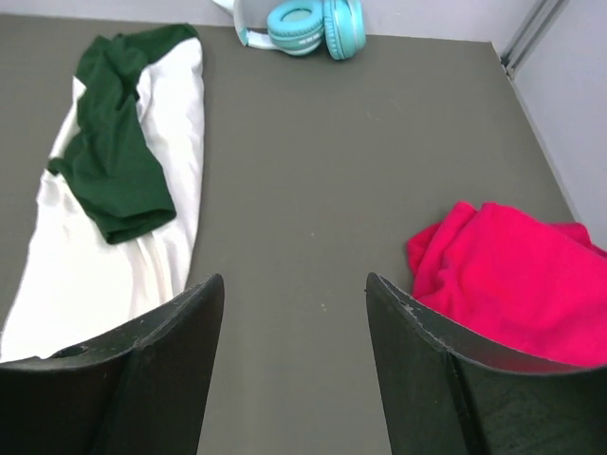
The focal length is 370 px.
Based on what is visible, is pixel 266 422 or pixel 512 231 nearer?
pixel 266 422

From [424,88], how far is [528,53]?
22.8 centimetres

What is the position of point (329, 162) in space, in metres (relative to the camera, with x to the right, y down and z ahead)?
(0.034, -0.088, 0.480)

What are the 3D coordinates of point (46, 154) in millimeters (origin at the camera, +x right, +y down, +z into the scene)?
(-309, -92, 443)

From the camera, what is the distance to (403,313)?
10.1cm

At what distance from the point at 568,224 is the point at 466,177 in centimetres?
12.9

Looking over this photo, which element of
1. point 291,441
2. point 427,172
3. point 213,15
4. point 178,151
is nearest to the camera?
point 291,441

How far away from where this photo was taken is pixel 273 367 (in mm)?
355

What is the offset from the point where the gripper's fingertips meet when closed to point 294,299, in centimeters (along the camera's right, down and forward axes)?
(-0.6, 5.1, 24.0)

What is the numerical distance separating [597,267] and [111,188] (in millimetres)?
516

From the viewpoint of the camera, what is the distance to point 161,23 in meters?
0.57

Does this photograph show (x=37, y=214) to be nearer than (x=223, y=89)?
Yes

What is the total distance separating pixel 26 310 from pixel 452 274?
407 millimetres

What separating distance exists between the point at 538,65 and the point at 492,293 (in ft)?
1.54

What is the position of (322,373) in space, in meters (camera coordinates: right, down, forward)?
(0.019, 0.137, 0.357)

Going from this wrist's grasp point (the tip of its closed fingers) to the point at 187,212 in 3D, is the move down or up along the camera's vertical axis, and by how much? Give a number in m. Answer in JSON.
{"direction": "up", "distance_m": 0.040}

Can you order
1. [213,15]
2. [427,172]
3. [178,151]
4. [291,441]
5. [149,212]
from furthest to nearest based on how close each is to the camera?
[213,15] > [427,172] > [178,151] > [149,212] > [291,441]

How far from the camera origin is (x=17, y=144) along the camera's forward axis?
445mm

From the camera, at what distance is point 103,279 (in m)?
0.36

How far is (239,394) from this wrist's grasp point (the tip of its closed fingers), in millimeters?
239

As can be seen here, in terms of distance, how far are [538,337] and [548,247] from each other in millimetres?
109

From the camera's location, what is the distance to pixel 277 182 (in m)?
0.46

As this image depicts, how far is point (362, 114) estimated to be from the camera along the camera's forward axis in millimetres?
528

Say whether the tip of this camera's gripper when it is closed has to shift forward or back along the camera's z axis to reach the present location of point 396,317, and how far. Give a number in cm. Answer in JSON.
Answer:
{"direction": "back", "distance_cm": 4.5}

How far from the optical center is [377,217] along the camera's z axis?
0.45 meters

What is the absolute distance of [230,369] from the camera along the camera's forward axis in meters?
0.35

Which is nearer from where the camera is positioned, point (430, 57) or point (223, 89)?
point (223, 89)
